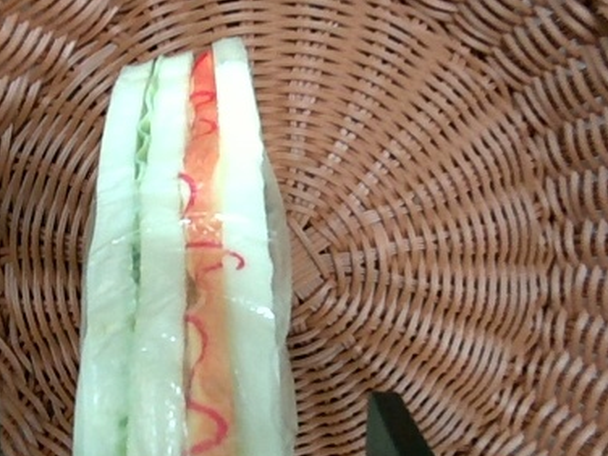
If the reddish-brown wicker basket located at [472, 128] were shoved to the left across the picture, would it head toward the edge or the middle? the middle
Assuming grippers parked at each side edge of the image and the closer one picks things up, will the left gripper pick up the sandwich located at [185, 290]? yes
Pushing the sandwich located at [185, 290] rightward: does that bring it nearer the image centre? yes
